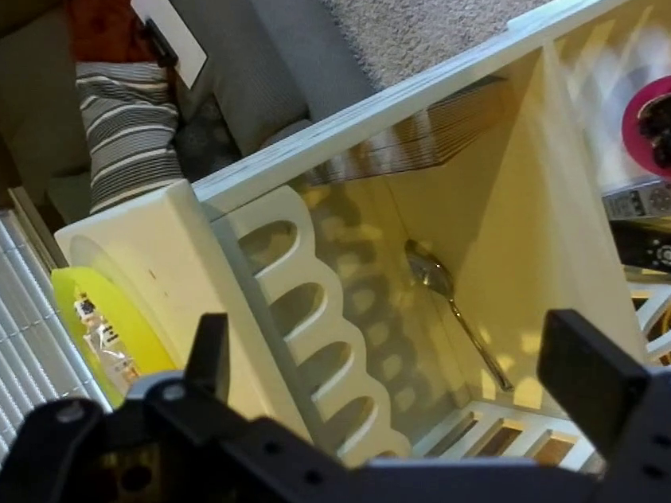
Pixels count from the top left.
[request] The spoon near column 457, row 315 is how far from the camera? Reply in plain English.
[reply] Maybe 675 millimetres.
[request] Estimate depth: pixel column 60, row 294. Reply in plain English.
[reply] Estimated at 439 millimetres.
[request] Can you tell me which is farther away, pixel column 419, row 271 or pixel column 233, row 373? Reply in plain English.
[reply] Pixel column 419, row 271, it's more distant.
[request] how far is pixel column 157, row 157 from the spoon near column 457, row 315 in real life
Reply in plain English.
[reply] My estimate is 1164 millimetres.
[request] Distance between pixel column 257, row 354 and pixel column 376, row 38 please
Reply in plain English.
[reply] Estimated: 1591 millimetres.
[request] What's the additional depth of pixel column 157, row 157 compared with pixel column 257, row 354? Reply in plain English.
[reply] Pixel column 157, row 157 sits 1308 millimetres further back.
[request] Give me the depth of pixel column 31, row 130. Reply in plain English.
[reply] 1808 millimetres from the camera.
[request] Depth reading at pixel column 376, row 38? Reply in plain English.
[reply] I'd say 1721 millimetres.
